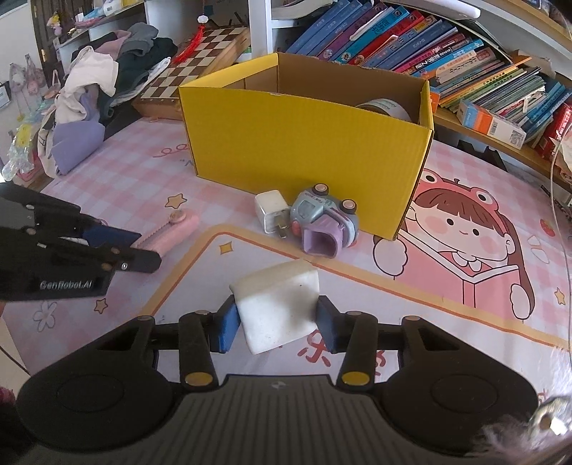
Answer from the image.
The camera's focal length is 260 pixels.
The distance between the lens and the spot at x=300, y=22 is 450mm.
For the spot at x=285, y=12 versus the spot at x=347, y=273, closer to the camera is the spot at x=347, y=273.
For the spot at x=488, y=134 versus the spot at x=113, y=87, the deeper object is the spot at x=113, y=87.
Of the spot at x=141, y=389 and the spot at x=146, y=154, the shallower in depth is the spot at x=141, y=389.
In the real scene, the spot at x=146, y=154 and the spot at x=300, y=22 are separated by 442mm, point to point.
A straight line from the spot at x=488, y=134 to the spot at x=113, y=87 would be 730mm long.
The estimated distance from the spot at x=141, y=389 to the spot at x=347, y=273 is 193mm.
